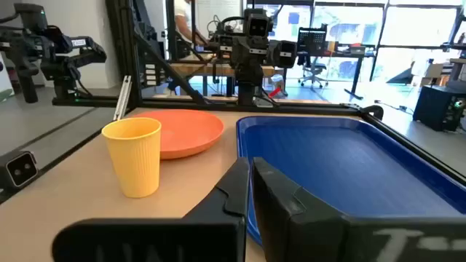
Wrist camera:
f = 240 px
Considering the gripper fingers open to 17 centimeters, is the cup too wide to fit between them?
no
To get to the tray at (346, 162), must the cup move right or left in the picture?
right
